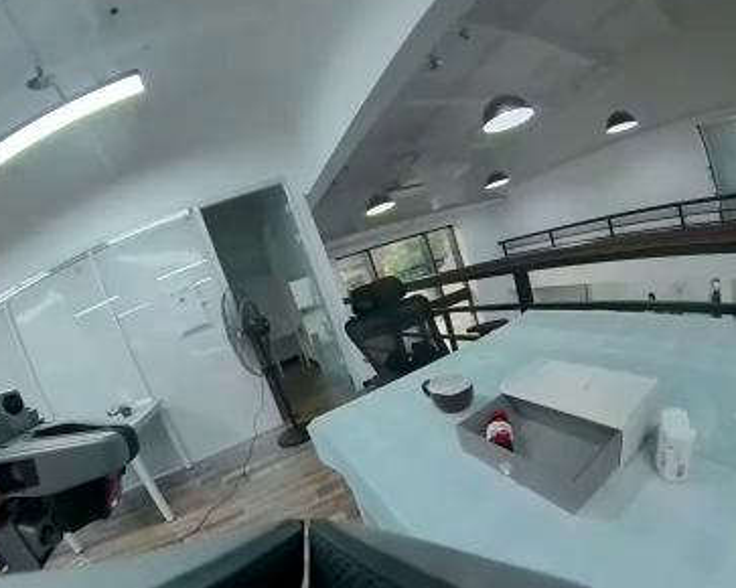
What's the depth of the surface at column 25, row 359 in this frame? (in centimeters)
179

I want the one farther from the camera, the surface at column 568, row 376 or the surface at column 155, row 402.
surface at column 155, row 402

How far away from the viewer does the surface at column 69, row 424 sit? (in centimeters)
15

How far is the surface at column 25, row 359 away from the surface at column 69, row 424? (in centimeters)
346

